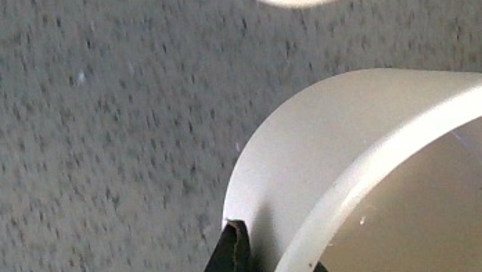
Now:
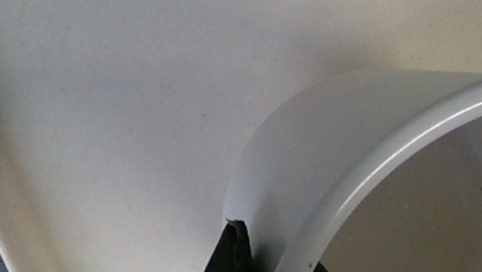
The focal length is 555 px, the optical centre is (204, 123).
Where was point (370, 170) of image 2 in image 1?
moved
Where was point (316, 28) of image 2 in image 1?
out of view
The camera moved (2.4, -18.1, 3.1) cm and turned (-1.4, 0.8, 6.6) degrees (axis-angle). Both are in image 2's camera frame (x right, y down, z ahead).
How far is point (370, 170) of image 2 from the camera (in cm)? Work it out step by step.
In image 1: it moved, so can't triangulate
Depth by eye ≈ 7.0 cm
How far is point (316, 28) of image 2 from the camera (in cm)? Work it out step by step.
In image 1: out of view, so can't triangulate
Depth by eye ≈ 19.0 cm
